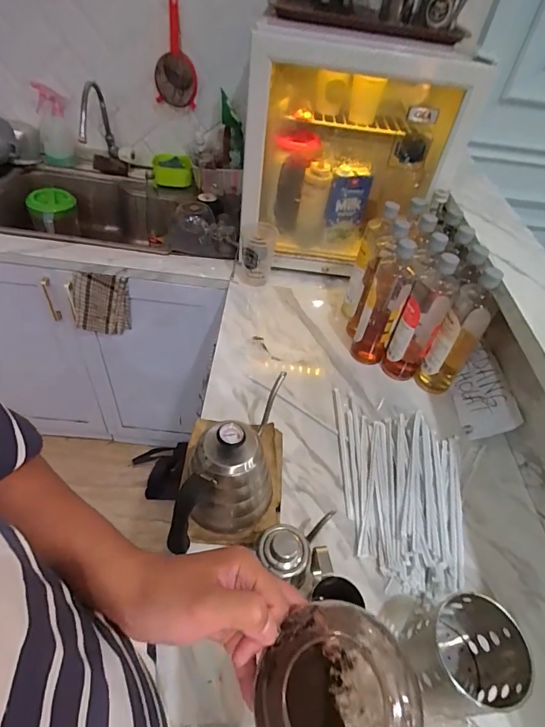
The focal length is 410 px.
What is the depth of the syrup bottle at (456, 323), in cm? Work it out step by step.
Edge pixels: (496, 267), (427, 392)
True size ≈ 26.3 cm
Size in pixels = √((496 - 427)² + (392 - 267)²) = 143 px
Distance = focal length × true size / size in pixels = 410 × 26.3 / 143 = 75.4 cm
